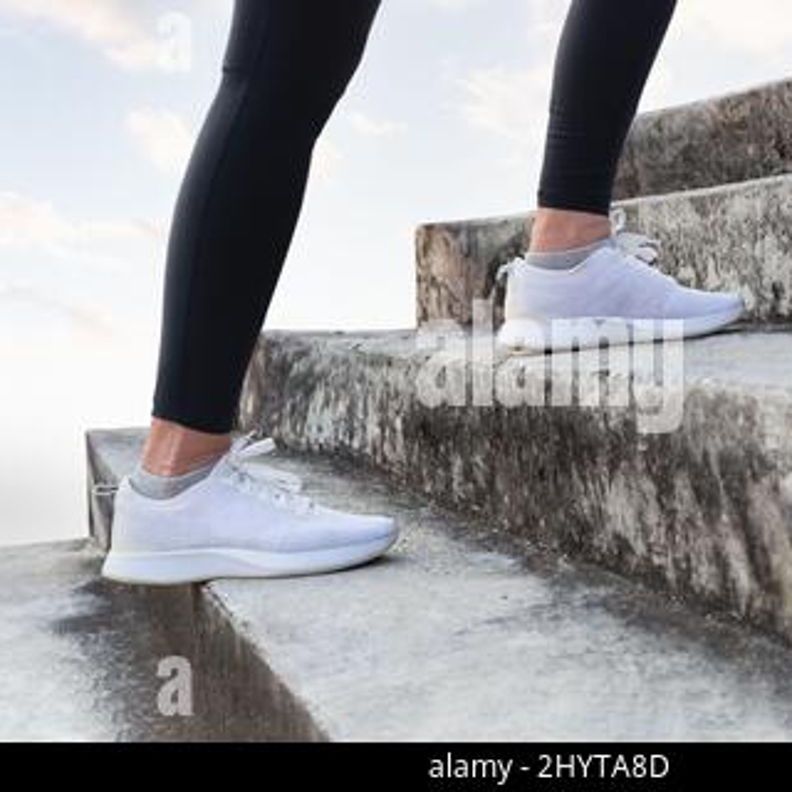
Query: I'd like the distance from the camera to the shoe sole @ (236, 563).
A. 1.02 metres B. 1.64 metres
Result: B
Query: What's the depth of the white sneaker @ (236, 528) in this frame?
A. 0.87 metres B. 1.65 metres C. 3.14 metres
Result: B
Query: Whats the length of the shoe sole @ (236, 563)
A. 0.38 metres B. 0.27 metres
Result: B
